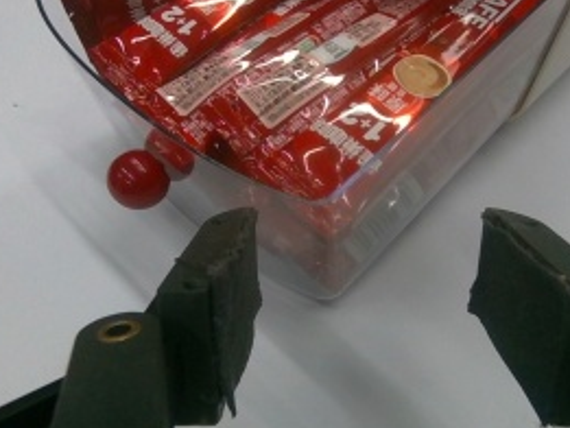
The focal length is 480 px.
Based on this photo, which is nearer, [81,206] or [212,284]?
[212,284]

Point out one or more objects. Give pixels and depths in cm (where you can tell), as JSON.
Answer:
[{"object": "red sachets", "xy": [300, 68], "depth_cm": 13.4}, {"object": "clear drawer", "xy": [343, 265]}]

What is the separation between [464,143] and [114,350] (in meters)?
0.13

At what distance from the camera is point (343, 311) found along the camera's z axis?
14.9cm

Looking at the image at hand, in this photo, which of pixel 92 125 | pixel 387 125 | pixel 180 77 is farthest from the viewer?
pixel 92 125

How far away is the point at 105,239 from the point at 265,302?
0.06 metres

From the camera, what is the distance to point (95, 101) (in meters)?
0.21

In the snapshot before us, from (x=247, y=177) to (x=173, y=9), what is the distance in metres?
0.07

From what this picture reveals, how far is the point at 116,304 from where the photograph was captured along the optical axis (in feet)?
0.50

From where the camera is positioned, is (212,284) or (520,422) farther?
(520,422)

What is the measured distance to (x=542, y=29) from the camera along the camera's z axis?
146 mm

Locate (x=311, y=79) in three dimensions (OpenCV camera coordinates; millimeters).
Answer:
(8, -38, 132)

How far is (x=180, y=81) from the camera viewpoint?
0.458 feet

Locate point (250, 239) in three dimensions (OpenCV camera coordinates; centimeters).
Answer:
(-0.6, 0.5, 8.9)

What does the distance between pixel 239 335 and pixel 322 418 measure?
0.06m

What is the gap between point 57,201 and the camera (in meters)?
0.18

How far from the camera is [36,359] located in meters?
0.14

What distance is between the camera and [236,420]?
130mm
